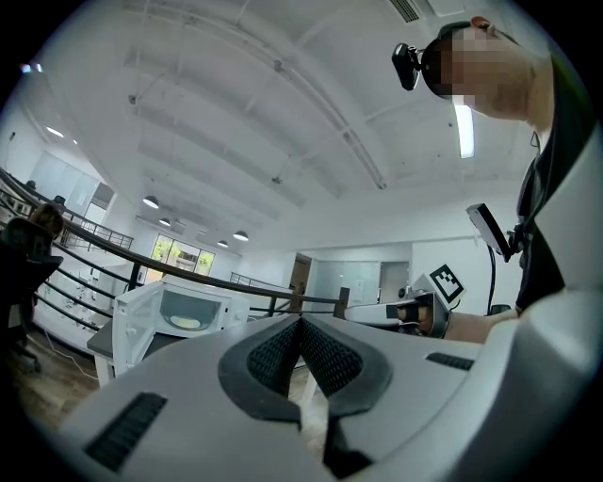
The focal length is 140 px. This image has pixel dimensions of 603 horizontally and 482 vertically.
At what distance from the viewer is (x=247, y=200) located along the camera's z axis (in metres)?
4.925

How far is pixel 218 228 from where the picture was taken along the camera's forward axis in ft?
21.454

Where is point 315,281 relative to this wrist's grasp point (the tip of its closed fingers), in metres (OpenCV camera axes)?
(0.583, 1.589, 5.738)

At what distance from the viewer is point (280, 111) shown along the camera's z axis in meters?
1.963

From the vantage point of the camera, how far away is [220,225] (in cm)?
659.0

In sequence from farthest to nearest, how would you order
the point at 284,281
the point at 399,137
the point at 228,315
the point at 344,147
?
1. the point at 284,281
2. the point at 344,147
3. the point at 399,137
4. the point at 228,315

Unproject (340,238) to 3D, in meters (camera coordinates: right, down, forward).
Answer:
(0.989, -0.084, 3.497)

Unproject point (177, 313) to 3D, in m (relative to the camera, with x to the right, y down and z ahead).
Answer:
(-0.688, 0.403, 0.599)

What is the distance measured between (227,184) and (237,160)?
1.290 meters

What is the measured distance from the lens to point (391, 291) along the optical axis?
3917mm

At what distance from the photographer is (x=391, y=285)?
3.983m

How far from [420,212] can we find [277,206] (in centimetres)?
436.7

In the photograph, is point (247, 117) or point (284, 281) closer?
point (247, 117)

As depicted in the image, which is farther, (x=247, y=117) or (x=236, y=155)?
(x=236, y=155)

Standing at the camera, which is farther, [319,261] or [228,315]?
[319,261]

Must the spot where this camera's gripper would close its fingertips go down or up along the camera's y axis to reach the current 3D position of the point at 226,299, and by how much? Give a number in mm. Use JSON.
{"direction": "down", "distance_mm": 239}

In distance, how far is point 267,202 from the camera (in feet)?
16.517

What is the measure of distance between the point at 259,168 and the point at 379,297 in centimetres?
523.7

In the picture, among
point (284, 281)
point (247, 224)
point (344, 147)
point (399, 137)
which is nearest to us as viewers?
point (399, 137)

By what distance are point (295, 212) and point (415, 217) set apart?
377.9 centimetres

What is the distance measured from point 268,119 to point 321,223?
2.881m

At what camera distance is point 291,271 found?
193.08 inches

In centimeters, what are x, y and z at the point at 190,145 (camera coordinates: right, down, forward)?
(-289.3, -254.4, 276.6)

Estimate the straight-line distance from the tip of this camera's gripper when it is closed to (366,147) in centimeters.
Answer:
286.1

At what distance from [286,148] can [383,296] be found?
4.887 m

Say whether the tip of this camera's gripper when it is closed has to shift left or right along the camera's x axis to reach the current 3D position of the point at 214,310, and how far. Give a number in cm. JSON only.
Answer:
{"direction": "left", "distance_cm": 48.6}

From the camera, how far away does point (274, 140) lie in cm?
246.5
